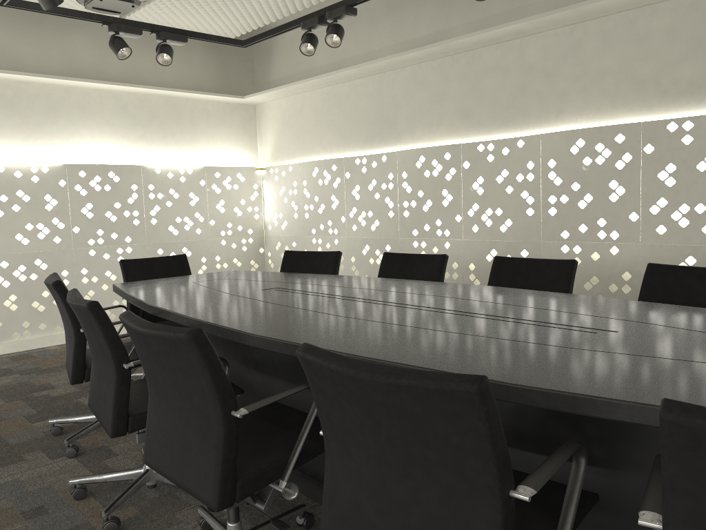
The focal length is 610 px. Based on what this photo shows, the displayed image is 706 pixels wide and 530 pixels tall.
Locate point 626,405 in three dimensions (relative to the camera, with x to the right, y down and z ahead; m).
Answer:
(0.49, 0.25, 1.10)

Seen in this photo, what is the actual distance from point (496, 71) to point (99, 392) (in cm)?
311

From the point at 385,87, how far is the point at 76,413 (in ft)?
10.2

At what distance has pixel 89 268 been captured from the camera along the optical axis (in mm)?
4839

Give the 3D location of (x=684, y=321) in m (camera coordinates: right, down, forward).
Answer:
(0.95, 0.16, 1.76)

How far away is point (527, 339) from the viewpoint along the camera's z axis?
5.29 ft

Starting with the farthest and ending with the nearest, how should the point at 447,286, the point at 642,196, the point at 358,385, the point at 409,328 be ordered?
the point at 642,196, the point at 447,286, the point at 409,328, the point at 358,385

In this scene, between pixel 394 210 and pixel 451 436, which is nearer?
pixel 451 436

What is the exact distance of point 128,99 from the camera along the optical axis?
5121 mm

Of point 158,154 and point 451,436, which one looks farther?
point 158,154

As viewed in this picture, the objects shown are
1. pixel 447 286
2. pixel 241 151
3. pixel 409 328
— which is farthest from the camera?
pixel 241 151

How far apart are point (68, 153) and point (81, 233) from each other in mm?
643

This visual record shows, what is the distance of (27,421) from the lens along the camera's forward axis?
121 inches

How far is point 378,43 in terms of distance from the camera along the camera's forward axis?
470cm

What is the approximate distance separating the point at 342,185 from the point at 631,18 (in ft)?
8.06

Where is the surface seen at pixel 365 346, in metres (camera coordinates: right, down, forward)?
(0.03, 0.21, 1.59)

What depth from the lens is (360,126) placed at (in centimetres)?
493

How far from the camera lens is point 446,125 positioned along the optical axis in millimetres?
4302

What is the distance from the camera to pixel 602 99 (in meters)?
3.48

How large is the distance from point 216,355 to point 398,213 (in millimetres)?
3318

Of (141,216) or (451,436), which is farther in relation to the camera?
(141,216)

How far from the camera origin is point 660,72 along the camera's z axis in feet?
10.6

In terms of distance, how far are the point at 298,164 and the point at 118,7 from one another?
210cm
